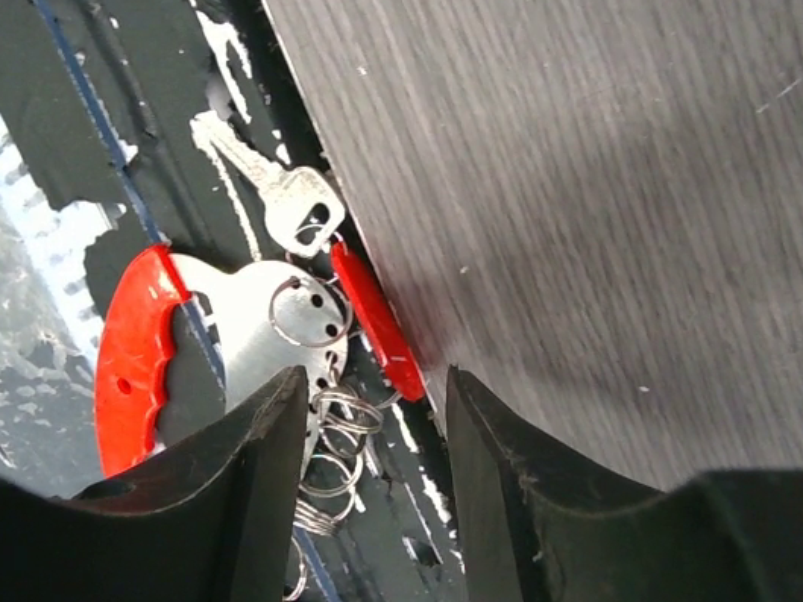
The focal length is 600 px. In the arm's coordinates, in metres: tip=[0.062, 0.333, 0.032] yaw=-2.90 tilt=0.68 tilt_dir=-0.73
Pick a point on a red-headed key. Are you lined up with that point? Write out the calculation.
Red-headed key: pixel (369, 304)
Where the gripper would land if it went straight down: (405, 353)
Gap right in the image ~ -0.011 m
Gap up in the image ~ 0.013 m
Image right, in the arm's axes = (cos(yaw), sin(yaw)) = (cos(-2.90), sin(-2.90)) = (-0.971, -0.239)
Image up, in the arm's axes = (-sin(yaw), cos(yaw)) = (0.239, -0.971)
Move = gap right * image right + gap up * image up = -0.011 * (-0.971, -0.239) + 0.013 * (0.239, -0.971) = (0.014, -0.010) m
New position = tip + move = (0.062, 0.333) + (0.014, -0.010) = (0.076, 0.323) m
Distance to move = sqrt(0.014**2 + (-0.010)**2) = 0.017 m
Lined up (within 0.02 m)? 0.017 < 0.02, so yes
